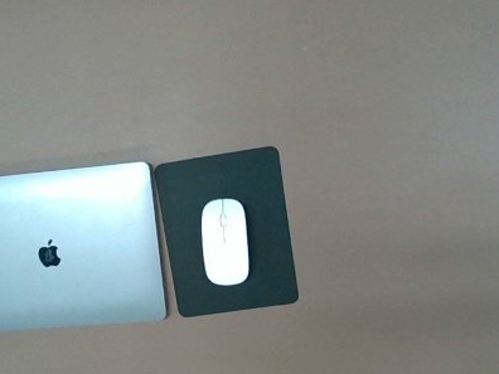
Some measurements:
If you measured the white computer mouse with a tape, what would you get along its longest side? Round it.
Roughly 11 cm.
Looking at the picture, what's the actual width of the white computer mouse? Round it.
About 6 cm.
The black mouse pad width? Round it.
Roughly 16 cm.
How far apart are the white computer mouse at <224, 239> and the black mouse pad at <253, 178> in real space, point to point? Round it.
The distance is about 9 cm.
